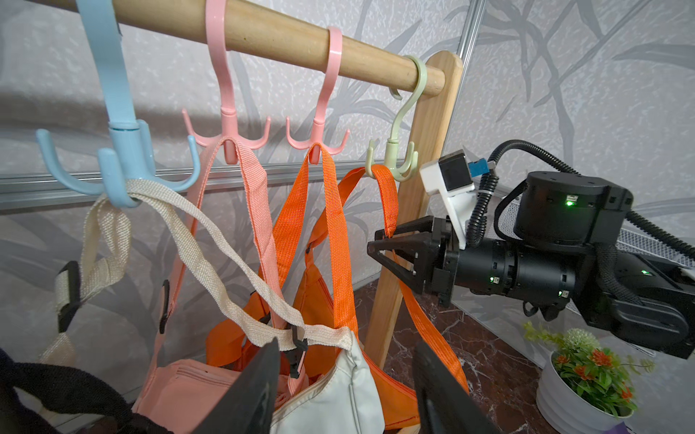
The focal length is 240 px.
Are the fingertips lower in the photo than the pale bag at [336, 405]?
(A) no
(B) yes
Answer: A
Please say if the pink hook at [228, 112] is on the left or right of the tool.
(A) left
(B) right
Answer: A
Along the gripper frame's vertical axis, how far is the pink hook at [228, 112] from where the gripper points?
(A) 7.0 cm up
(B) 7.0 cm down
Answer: A
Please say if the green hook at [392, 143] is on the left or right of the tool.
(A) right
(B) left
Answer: A
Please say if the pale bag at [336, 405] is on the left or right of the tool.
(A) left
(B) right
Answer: A
